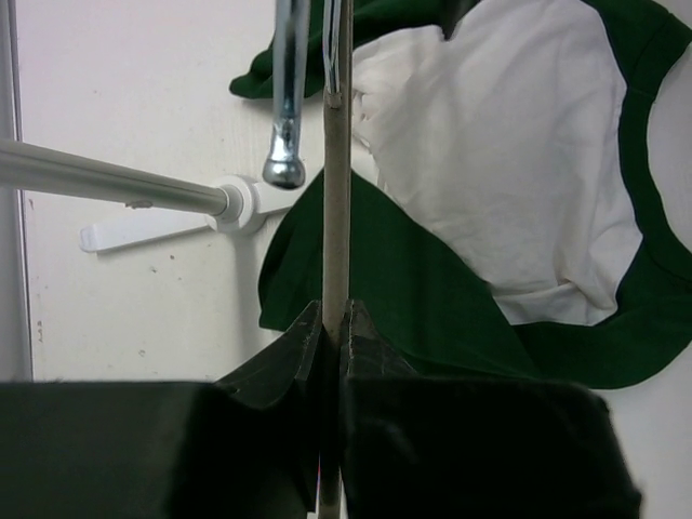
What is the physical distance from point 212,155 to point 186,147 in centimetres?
3.3

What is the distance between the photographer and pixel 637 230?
30.7 cm

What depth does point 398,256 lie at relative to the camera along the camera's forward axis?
33.1 centimetres

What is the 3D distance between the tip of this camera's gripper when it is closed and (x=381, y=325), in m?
0.193

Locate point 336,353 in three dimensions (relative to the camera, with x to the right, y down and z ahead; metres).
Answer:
(-0.003, 0.023, 0.112)

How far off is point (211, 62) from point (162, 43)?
0.224ft

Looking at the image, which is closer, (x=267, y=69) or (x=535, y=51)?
(x=535, y=51)

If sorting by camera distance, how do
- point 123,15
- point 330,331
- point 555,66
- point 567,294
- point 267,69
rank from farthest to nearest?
point 123,15 > point 267,69 > point 567,294 > point 555,66 > point 330,331

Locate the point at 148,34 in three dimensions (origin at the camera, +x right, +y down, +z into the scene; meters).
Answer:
(-0.219, -0.252, 0.456)

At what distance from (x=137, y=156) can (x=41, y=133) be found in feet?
0.487

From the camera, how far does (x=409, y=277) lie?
0.326 m

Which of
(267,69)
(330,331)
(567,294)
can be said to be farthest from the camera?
(267,69)

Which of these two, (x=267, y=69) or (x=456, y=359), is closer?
(x=456, y=359)

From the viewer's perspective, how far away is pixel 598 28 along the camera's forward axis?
28.2cm

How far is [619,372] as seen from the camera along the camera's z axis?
0.266 meters

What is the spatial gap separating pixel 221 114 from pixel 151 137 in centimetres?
8.7

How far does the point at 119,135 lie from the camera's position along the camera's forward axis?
0.463 metres

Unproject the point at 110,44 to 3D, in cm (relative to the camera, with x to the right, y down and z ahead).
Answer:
(-26.9, -24.9, 47.1)

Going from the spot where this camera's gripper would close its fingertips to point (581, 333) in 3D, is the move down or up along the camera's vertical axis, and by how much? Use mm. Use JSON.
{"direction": "down", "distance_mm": 29}

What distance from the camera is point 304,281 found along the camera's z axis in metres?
0.379

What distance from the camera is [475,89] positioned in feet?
0.909

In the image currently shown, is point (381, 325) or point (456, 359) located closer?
point (456, 359)

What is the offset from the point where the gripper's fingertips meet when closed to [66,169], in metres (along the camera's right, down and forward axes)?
(-0.143, -0.067, 0.071)

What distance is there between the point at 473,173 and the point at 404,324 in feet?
0.403

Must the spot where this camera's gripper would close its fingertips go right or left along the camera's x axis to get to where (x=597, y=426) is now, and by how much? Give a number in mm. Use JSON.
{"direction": "right", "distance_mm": 25}

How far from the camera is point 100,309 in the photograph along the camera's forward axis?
1.522 feet

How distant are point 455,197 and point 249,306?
0.226 metres
